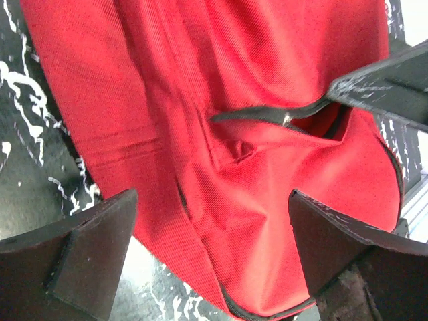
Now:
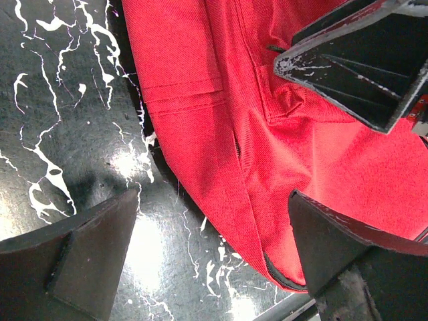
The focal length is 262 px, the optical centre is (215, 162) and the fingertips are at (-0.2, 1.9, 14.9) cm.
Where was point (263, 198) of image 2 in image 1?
[219, 240]
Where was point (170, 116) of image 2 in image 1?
[109, 167]
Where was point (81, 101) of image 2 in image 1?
[8, 162]
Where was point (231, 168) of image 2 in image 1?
[179, 220]
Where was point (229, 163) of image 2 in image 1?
[175, 216]
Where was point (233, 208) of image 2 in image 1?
[187, 257]
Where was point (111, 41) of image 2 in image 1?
[34, 91]
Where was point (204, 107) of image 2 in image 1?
[145, 155]
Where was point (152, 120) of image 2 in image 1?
[91, 173]
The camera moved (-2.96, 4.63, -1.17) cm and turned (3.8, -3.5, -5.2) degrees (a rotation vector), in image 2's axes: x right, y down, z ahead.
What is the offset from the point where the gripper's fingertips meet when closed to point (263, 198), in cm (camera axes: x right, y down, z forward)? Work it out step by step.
In image 1: (219, 240)
Lens distortion: small
Without the rotation = (219, 240) rotated by (-3.8, 3.5, 5.2) degrees = (227, 260)
Shift in y = 260 − 198 = 62 px
Pixels from centre = 260 − 162 = 98 px
Depth = (focal length × move down − pixels from centre × move ahead) ÷ shift = (262 × 4.63 − 98 × (-1.17)) ÷ 62 = (1213.06 − (-114.66)) ÷ 62 = 1327.72 ÷ 62 = 21.4 cm
Right of the camera = (x − centre x) × depth ÷ focal length = (263 − 215) × 21.4 ÷ 262 = 3.9 cm
Down from the camera = (y − centre y) × depth ÷ focal length = (198 − 162) × 21.4 ÷ 262 = 2.9 cm
Offset = (right, down, depth) − fingertips = (3.9, 2.9, 21.4) − (-0.2, 1.9, 14.9) = (4.1, 1.0, 6.5) cm
Between the fingers? no
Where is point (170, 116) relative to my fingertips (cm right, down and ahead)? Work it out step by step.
In image 1: (109, 167)
Lens distortion: small
Without the rotation = (109, 167) rotated by (-3.8, 3.5, 5.2) degrees = (126, 175)
Shift in y = 175 − 116 = 59 px
Pixels from centre = 175 − 162 = 13 px
Depth = (focal length × move down − pixels from centre × move ahead) ÷ shift = (262 × 4.63 − 13 × (-1.17)) ÷ 59 = (1213.06 − (-15.21)) ÷ 59 = 1228.27 ÷ 59 = 20.8 cm
Right of the camera = (x − centre x) × depth ÷ focal length = (170 − 215) × 20.8 ÷ 262 = -3.6 cm
Down from the camera = (y − centre y) × depth ÷ focal length = (116 − 162) × 20.8 ÷ 262 = -3.7 cm
Offset = (right, down, depth) − fingertips = (-3.6, -3.7, 20.8) − (-0.2, 1.9, 14.9) = (-3.4, -5.6, 5.9) cm
Between the fingers? no
